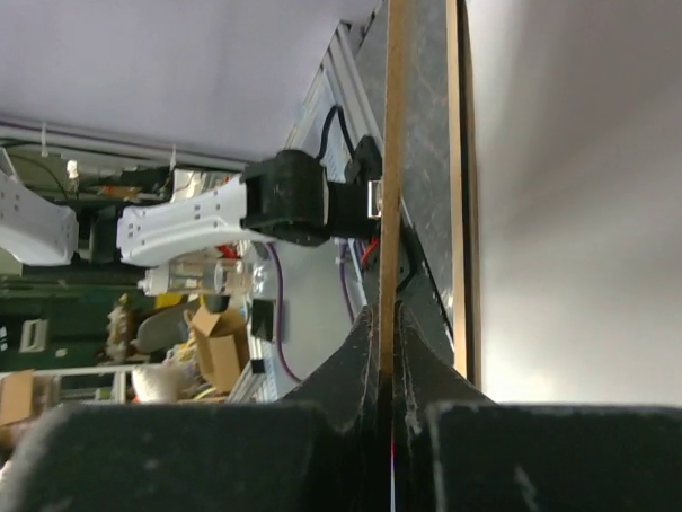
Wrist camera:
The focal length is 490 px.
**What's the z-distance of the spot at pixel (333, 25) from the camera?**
69.2 centimetres

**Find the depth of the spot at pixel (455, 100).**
42.5 centimetres

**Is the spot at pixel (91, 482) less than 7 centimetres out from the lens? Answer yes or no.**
Yes

